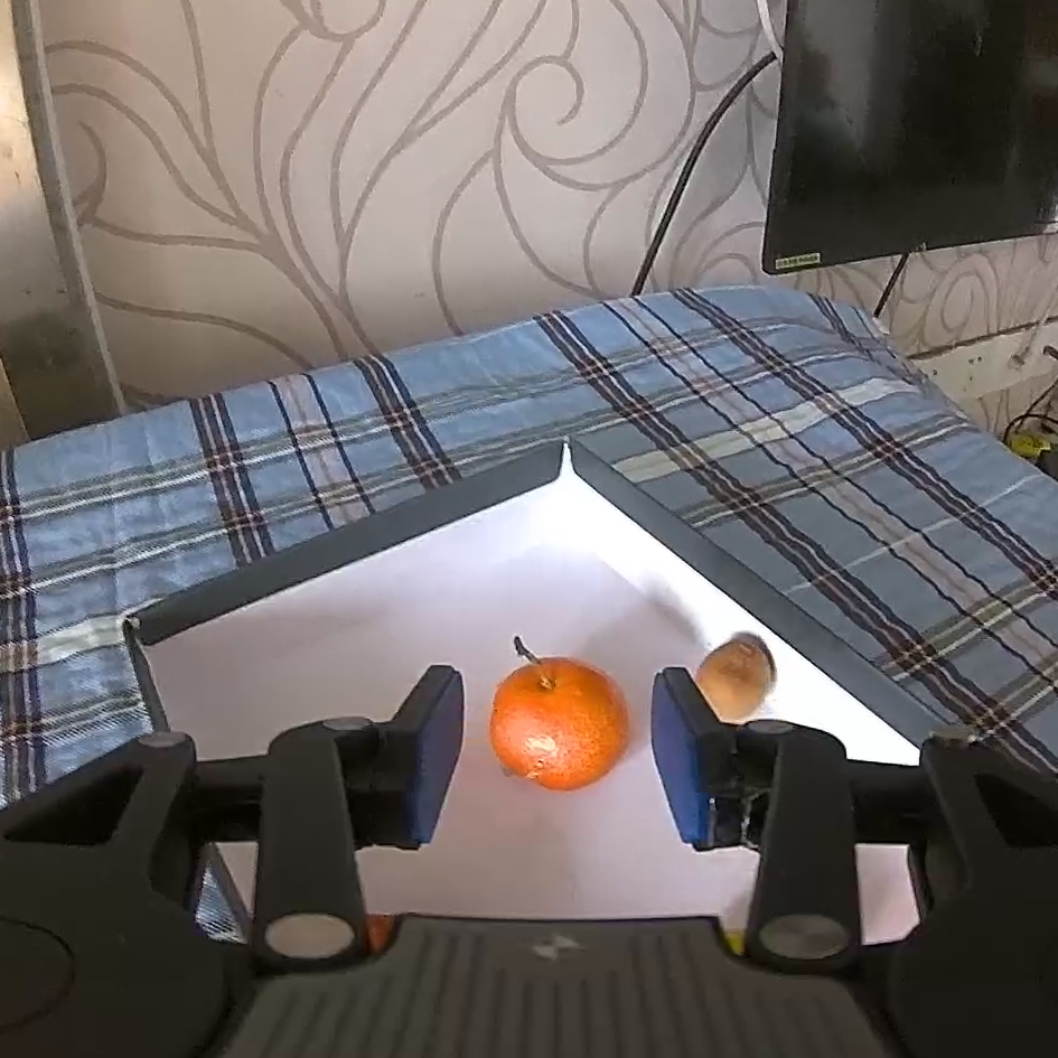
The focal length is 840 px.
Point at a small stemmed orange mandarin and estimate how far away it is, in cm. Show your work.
Pixel: (558, 721)
Endpoints: (493, 698), (627, 748)
Apparent size = sqrt((627 - 493)^2 + (748 - 698)^2) = 143 px
Actual size: about 4.0 cm
Depth = focal length * actual size / apparent size = 840 * 4.0 / 143 = 23.5 cm
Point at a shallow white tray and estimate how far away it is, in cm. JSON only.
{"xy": [382, 606], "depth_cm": 28.0}
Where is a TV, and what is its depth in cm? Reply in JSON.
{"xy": [1009, 15], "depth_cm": 52.6}
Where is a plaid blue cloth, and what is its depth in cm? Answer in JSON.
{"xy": [785, 415], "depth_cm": 39.0}
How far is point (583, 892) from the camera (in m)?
0.205
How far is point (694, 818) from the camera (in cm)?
10.3
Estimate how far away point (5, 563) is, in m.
0.299
